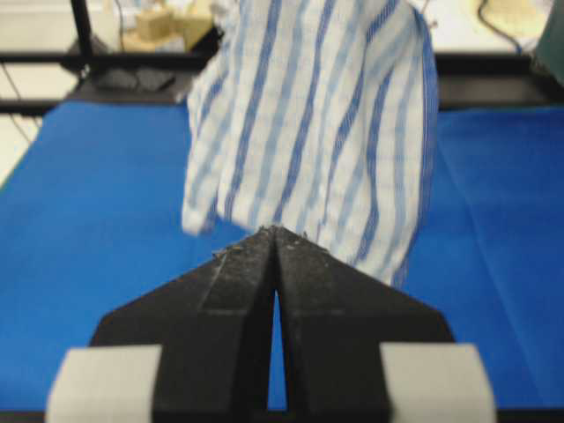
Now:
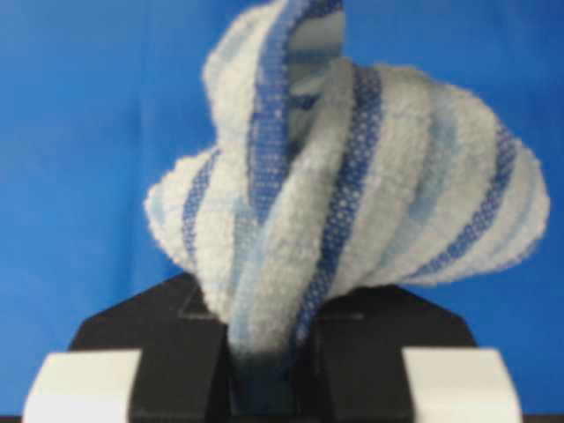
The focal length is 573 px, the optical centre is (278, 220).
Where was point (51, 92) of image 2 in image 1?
[137, 202]
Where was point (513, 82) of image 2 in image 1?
[455, 211]
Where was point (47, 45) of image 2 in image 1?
[136, 177]
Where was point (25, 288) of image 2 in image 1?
[109, 306]
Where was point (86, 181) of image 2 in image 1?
[157, 250]
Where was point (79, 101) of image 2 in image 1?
[156, 208]
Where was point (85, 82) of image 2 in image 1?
[160, 198]
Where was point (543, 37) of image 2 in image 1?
[476, 188]
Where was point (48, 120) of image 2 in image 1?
[133, 217]
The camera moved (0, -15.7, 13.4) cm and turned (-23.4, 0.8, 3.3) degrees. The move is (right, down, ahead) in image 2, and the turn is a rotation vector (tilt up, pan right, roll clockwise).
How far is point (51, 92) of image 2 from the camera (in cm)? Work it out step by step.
Same point in image 1: (137, 202)
Lens distortion: small
Without the rotation = (137, 202) rotated by (23.4, -0.8, -3.3) degrees = (105, -40)
Shift in y = -40 - 92 = -132 px
Pixels from centre = -40 - 220 = -260 px
Depth = (focal length * move down - pixels from centre * move ahead) / shift = (573 * (-15.7) - (-260) * 13.4) / (-132) = (-8996.1 - (-3484)) / (-132) = -5512.1 / (-132) = 41.8 cm
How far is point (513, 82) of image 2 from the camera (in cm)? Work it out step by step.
Same point in image 1: (455, 211)
Lens distortion: small
Without the rotation = (455, 211) rotated by (23.4, -0.8, -3.3) degrees = (455, -50)
Shift in y = -50 - 82 = -132 px
Pixels from centre = -50 - 220 = -270 px
Depth = (focal length * move down - pixels from centre * move ahead) / shift = (573 * (-15.7) - (-270) * 13.4) / (-132) = (-8996.1 - (-3618)) / (-132) = -5378.1 / (-132) = 40.7 cm
